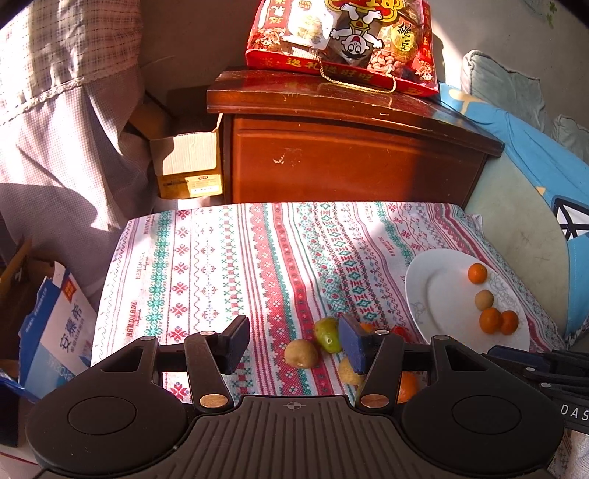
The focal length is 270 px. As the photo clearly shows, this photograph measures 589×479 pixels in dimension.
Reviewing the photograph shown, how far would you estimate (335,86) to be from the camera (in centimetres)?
38.1

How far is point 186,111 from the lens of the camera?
0.634 m

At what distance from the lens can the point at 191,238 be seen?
0.326 metres

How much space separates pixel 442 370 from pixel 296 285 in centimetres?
23.1

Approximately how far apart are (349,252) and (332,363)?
146 millimetres

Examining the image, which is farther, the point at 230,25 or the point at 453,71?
the point at 453,71

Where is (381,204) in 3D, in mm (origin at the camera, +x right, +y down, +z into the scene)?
(135, -79, 416)

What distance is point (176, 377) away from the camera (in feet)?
0.669

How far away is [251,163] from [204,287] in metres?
0.178

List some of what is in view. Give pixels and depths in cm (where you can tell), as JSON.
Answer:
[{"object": "red snack bag", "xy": [342, 41], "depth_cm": 39.1}, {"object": "blue-white carton", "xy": [59, 339]}, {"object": "blue cushion", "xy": [545, 162]}, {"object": "brown wooden cabinet", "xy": [350, 158], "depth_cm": 37.1}, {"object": "green fruit", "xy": [328, 334], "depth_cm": 23.6}, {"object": "kiwi", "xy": [301, 354], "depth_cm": 21.9}]

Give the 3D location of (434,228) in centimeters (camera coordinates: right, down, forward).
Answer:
(22.9, -4.2, 41.2)

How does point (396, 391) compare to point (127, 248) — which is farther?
point (127, 248)

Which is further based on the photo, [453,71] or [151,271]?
[453,71]

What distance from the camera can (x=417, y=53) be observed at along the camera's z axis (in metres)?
0.406

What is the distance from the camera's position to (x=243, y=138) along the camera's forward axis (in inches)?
12.87

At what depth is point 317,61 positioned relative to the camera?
428 mm

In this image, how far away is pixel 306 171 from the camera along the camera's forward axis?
1.228ft

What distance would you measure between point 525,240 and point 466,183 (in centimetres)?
15.7
